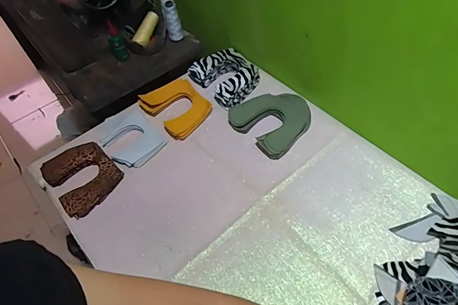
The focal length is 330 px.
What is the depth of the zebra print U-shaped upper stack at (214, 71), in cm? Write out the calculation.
Edge pixels: (202, 57), (247, 97)
True size ≈ 15.5 cm
Size in the image = √((247 − 202)² + (97 − 57)²) = 60 px
Depth = focal length × true size / size in the image = 330 × 15.5 / 60 = 85.2 cm
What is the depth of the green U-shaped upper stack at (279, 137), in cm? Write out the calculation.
Edge pixels: (230, 108), (283, 156)
True size ≈ 16.7 cm
Size in the image = √((283 − 230)² + (156 − 108)²) = 72 px
Depth = focal length × true size / size in the image = 330 × 16.7 / 72 = 76.5 cm
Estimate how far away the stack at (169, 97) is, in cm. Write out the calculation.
Edge pixels: (141, 95), (186, 138)
True size ≈ 15.3 cm
Size in the image = √((186 − 141)² + (138 − 95)²) = 62 px
Depth = focal length × true size / size in the image = 330 × 15.3 / 62 = 81.4 cm
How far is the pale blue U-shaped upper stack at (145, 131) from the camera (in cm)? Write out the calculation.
Edge pixels: (107, 119), (146, 163)
True size ≈ 13.5 cm
Size in the image = √((146 − 107)² + (163 − 119)²) = 59 px
Depth = focal length × true size / size in the image = 330 × 13.5 / 59 = 75.5 cm
